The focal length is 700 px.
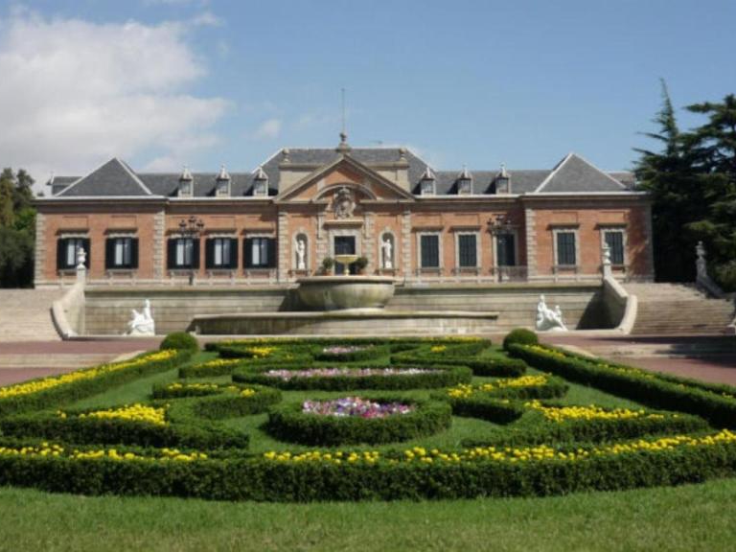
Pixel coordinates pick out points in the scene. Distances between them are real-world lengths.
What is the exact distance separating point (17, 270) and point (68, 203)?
12356mm

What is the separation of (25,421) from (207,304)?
23737mm

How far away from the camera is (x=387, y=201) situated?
4365 cm

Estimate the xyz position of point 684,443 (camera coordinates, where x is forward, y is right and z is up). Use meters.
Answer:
(7.12, 3.14, -1.66)

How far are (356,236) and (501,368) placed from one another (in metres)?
30.3

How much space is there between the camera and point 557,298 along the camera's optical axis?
32.7 metres

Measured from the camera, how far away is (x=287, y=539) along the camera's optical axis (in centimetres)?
509

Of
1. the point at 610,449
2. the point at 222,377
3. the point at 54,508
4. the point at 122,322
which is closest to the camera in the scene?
the point at 54,508

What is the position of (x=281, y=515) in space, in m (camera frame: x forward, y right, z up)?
(5.64, -0.70, -1.93)

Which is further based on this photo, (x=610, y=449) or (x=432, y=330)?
(x=432, y=330)

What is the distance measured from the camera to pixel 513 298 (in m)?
31.6

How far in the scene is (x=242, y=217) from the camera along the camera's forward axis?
143 ft

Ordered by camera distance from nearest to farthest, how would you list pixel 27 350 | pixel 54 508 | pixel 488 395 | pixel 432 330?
pixel 54 508, pixel 488 395, pixel 27 350, pixel 432 330

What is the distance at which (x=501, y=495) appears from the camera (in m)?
6.20

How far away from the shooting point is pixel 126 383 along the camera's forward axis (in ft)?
44.0

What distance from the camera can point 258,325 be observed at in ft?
82.6

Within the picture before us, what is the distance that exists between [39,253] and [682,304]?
35.3 m

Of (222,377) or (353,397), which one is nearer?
(353,397)

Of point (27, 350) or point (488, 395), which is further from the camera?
point (27, 350)

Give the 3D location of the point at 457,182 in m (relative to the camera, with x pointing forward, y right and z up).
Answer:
(45.66, 5.76, 6.04)

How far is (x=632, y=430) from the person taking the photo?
8.06m

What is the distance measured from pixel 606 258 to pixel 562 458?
103 feet

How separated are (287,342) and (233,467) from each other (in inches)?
532
